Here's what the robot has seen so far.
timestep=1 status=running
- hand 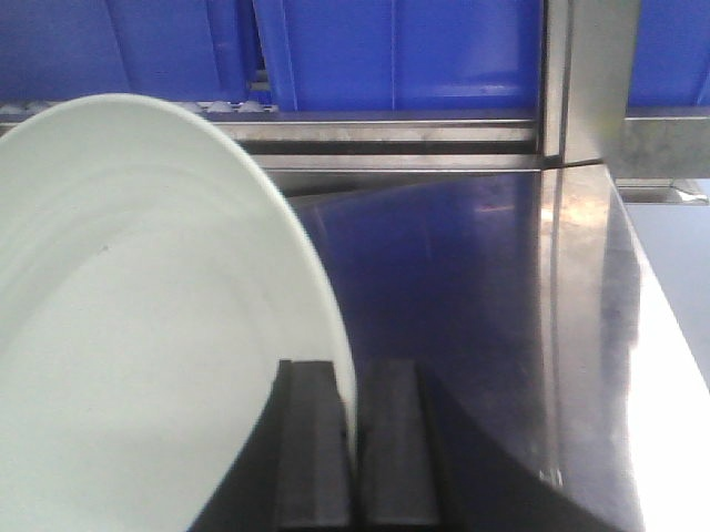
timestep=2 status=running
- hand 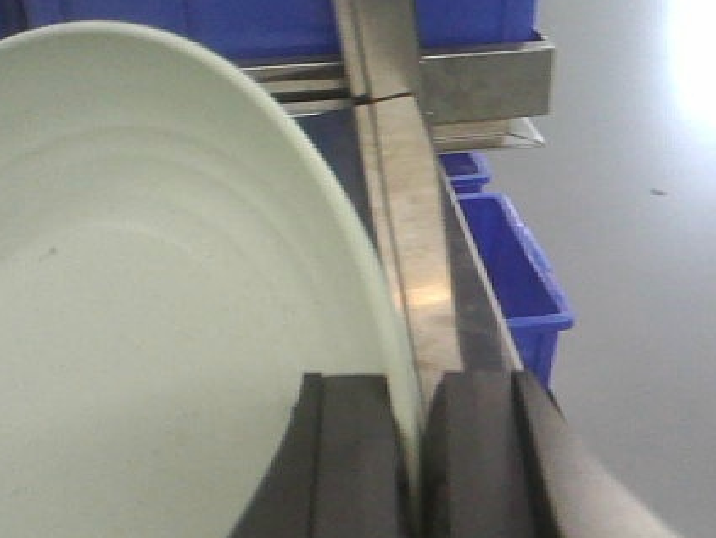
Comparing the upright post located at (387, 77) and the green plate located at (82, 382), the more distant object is the upright post.
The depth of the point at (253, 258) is 6.7 inches.
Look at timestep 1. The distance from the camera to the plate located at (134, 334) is 6.5 inches.
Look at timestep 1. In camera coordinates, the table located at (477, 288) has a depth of 16.0 inches.
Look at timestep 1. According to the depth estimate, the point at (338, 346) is 4.3 inches from the camera.
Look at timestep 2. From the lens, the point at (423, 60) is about 29.9 inches away.
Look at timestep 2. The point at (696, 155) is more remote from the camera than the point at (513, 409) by 74.7 inches.
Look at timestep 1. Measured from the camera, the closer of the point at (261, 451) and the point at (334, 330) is the point at (261, 451).
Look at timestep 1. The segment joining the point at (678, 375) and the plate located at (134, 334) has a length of 12.0 inches.
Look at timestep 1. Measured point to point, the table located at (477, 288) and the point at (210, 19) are 16.3 inches apart.
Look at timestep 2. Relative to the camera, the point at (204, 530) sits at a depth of 6.6 inches.
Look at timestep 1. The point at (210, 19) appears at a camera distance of 23.4 inches.
